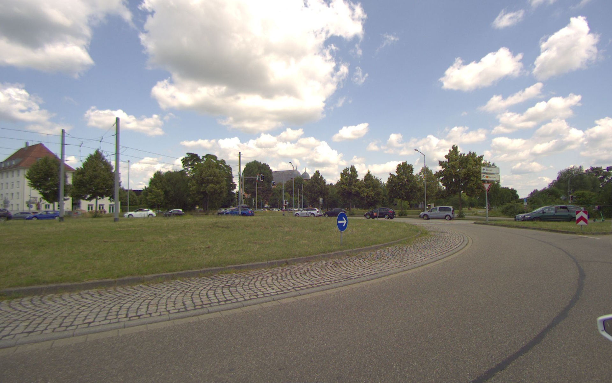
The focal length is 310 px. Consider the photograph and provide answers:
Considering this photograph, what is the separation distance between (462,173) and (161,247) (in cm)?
4419

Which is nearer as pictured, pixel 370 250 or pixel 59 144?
pixel 370 250

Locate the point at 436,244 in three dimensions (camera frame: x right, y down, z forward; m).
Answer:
(4.19, 1.61, 10.29)

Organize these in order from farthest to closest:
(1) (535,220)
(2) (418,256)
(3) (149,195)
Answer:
(3) (149,195), (1) (535,220), (2) (418,256)

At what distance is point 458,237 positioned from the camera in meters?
12.5

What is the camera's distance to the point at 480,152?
1775 inches

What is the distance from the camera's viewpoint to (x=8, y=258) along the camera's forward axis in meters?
6.89

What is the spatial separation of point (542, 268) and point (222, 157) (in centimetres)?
7385

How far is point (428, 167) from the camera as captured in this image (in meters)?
59.5

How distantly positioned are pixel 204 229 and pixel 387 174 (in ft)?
142

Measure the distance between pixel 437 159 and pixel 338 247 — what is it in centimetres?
4350

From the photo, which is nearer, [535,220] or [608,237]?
[608,237]

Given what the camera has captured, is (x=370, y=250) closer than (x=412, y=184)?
Yes

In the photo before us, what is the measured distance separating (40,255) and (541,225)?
972 inches

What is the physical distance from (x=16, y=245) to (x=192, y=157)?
64867mm

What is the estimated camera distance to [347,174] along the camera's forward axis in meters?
62.2

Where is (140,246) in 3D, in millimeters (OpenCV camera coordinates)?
(-4516, 1361, 8431)

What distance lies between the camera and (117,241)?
940 cm

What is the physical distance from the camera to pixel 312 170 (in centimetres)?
7177

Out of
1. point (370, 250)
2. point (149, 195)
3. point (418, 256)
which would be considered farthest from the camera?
point (149, 195)

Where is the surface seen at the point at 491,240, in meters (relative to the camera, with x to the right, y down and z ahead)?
(7.11, 1.75, 12.16)

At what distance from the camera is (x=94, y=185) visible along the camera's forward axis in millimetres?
55724

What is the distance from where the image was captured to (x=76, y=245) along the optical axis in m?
8.61
